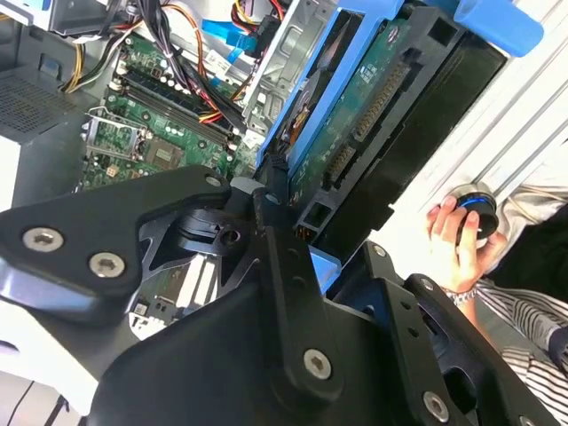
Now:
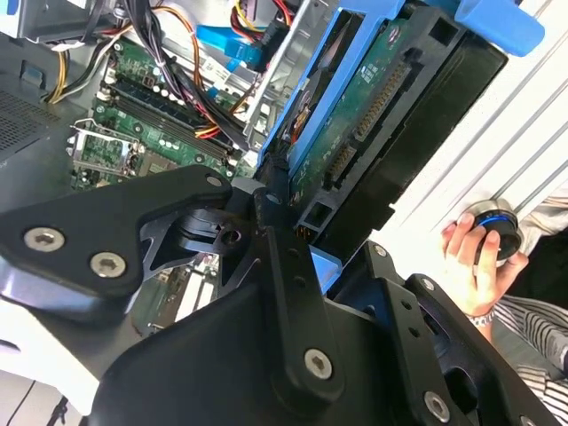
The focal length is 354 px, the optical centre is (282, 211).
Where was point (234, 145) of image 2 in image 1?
[234, 131]
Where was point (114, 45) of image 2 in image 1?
[126, 39]
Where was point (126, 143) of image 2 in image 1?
[135, 129]
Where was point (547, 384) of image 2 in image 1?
[531, 362]
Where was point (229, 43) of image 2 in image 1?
[230, 34]
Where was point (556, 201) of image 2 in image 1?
[541, 191]
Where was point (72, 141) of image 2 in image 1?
[86, 127]
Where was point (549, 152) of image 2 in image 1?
[524, 138]
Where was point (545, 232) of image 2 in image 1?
[530, 221]
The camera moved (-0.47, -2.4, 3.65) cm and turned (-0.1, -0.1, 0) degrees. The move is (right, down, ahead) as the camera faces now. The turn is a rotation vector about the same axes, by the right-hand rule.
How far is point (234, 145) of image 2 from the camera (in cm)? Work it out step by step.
Same point in image 1: (234, 131)
Lens distortion: small
Without the rotation = (234, 131) rotated by (0.1, 0.1, 0) degrees = (235, 130)
Parallax in y = 130 - 145 = -15 px
Pixels from centre = 130 - 211 = -81 px
Depth = (focal length * move down - pixels from centre * move ahead) / parallax = (354 * (-2.4) - (-81) * 3.65) / (-15) = (-849.6 - (-295.65)) / (-15) = -553.95 / (-15) = 36.9 cm
